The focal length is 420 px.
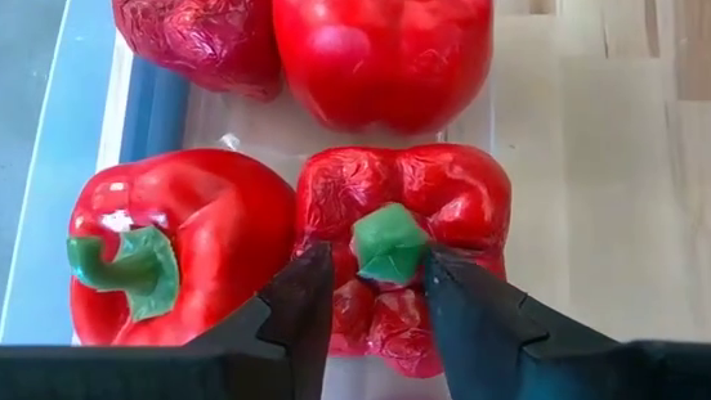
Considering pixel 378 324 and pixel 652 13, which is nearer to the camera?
pixel 378 324

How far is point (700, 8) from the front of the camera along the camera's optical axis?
0.196 meters

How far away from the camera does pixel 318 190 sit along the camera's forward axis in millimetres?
109

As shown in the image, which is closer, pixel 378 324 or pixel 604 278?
pixel 378 324

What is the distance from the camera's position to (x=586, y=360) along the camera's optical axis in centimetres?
4.7

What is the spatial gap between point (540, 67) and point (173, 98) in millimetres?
175

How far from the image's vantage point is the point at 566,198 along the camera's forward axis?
0.188 meters

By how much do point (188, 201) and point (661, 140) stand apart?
20.0cm

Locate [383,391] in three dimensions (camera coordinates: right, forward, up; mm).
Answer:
(12, 182, -83)

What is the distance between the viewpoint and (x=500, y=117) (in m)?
0.196

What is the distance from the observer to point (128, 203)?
11.4cm

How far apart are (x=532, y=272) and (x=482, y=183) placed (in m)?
0.098

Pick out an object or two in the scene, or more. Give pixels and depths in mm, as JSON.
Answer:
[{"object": "red pepper", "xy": [401, 246], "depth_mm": 104}]

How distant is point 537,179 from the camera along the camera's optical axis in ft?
0.624

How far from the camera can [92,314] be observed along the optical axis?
4.67 inches

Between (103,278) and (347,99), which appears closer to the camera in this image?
(103,278)

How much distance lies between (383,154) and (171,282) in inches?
2.64

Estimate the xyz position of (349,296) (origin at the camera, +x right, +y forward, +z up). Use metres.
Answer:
(-0.002, 0.109, -0.025)
